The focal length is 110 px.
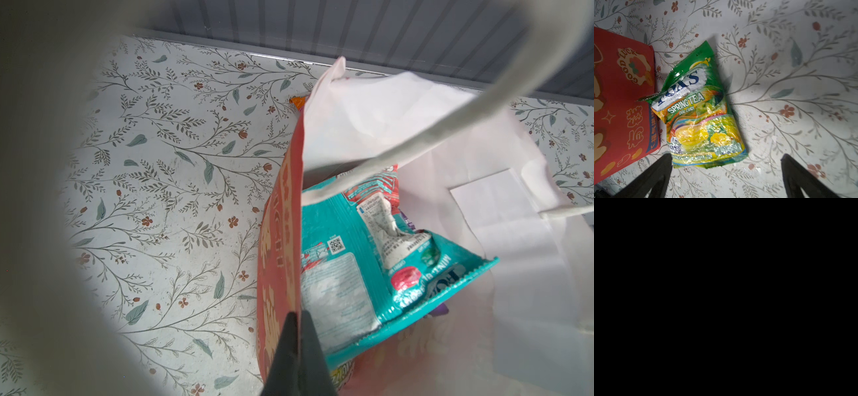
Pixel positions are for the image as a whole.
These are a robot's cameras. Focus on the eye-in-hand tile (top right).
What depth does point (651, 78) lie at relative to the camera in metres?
0.213

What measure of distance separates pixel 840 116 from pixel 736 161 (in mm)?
140

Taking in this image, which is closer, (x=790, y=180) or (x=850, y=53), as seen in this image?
(x=790, y=180)

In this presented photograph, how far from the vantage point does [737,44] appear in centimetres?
15.8

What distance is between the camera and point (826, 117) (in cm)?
12.8

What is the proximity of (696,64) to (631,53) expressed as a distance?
113 millimetres

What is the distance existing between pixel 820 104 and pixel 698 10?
21.3cm

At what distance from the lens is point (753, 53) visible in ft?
0.496

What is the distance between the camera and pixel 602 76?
0.450 feet

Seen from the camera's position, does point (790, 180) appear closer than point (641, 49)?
Yes

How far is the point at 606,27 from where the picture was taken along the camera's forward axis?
279mm

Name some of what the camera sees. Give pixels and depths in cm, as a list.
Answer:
- green-yellow packet (700, 111): 15.7 cm

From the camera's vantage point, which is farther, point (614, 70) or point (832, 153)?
point (614, 70)

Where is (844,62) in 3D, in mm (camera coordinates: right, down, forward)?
(127, -36, 117)

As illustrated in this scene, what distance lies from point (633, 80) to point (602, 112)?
59 mm

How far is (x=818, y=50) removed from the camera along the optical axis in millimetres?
124

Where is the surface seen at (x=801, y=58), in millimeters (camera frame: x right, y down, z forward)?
(91, -46, 131)

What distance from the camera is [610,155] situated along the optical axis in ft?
0.494
